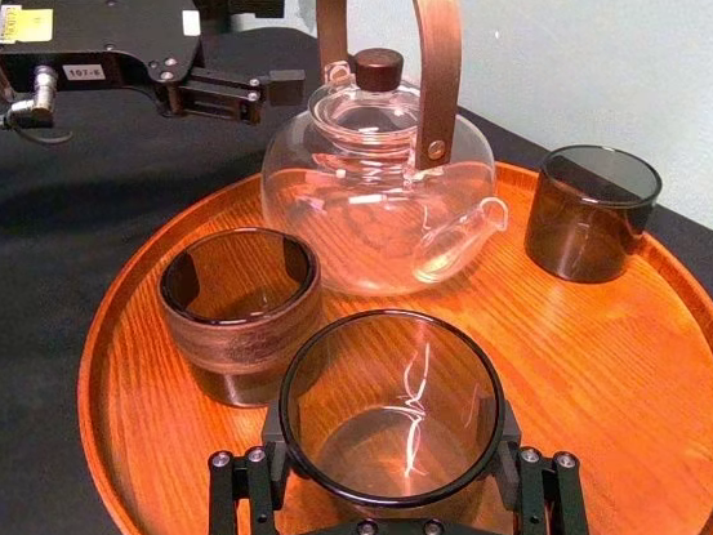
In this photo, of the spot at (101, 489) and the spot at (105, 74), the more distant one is the spot at (105, 74).
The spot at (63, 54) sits 25.8 centimeters from the camera.
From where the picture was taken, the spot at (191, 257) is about 24.8 centimeters away.
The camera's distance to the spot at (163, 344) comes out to 27.6 centimeters.
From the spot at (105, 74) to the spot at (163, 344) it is 14.7 centimeters.
